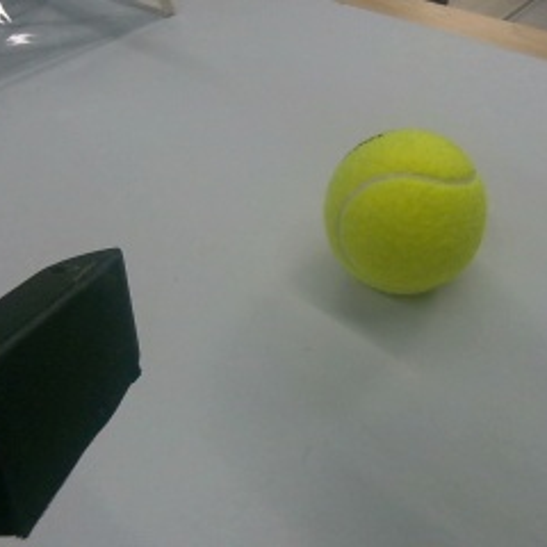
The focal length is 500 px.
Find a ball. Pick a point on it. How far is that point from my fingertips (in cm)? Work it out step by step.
Where the fingertips would meet: at (382, 302), depth: about 11.2 cm
Ball: at (406, 210), depth: about 17.4 cm
Ahead = object depth - fingertip depth = 17.4 - 11.2 = 6.2 cm
Right of the fingertips: about 1.3 cm
Down from the fingertips: about -2.8 cm
Straight-line distance = sqrt(ahead^2 + right^2 + down^2) = sqrt(6.2^2 + 1.3^2 + (-2.8)^2) = 6.9 cm
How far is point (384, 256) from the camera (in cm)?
18.1
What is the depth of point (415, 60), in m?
0.367
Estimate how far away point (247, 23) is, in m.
0.411
